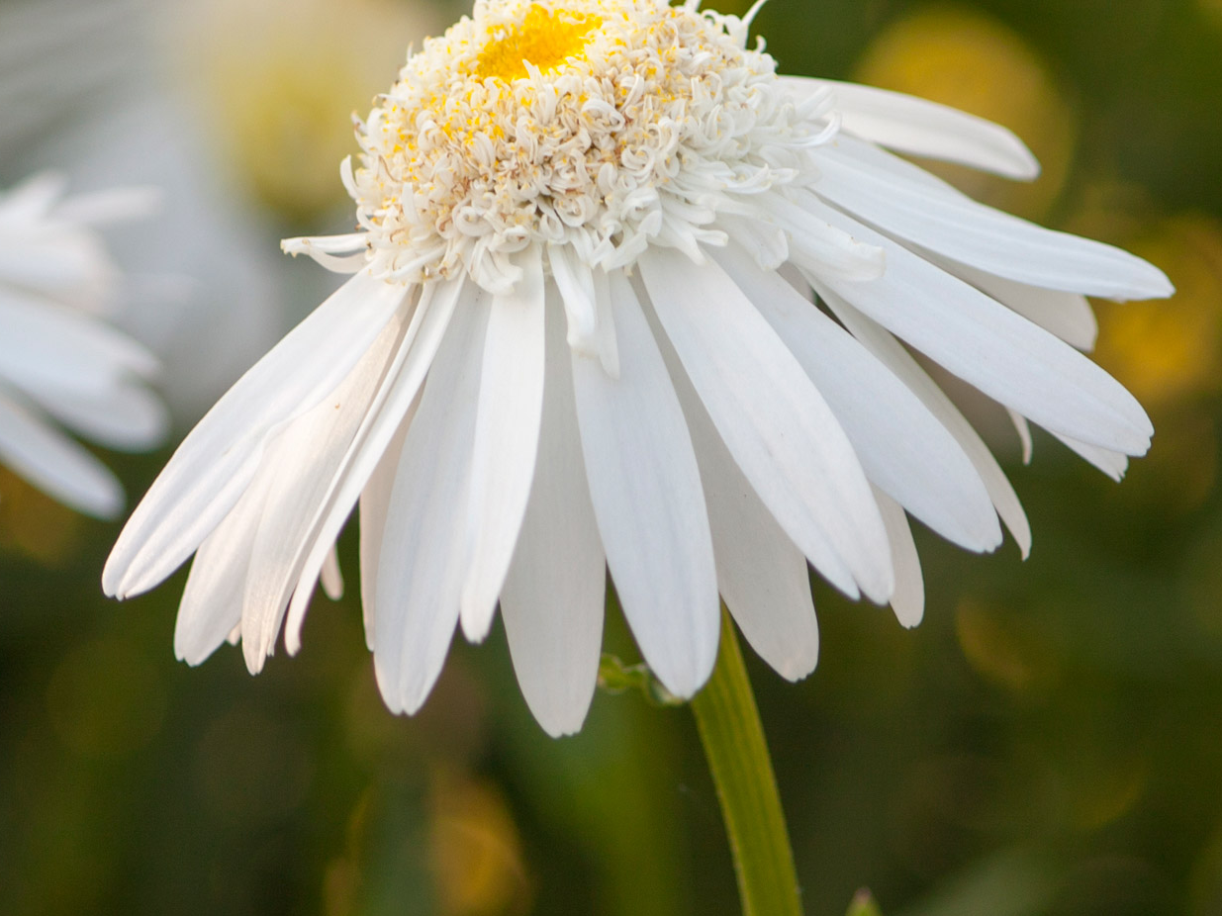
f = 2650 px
Looking through the camera, the frilly white disc floret seen at (574, 135) is about 17.5 cm away.
The distance between the lens and the white daisy flower seen at (628, 358) is 16.7 cm.
The 3D distance between the frilly white disc floret seen at (574, 135) and the white petal seen at (556, 560) comes to 3.0 cm.
From the viewpoint of this photo, the white petal seen at (556, 560) is 16.5 cm away.
The yellow flower center seen at (535, 43) is at a depth of 18.0 cm.
From the lens, the spot at (703, 213) is about 17.1 cm away.
From the white daisy flower seen at (628, 358) to the spot at (479, 161) it is 1.8 cm.
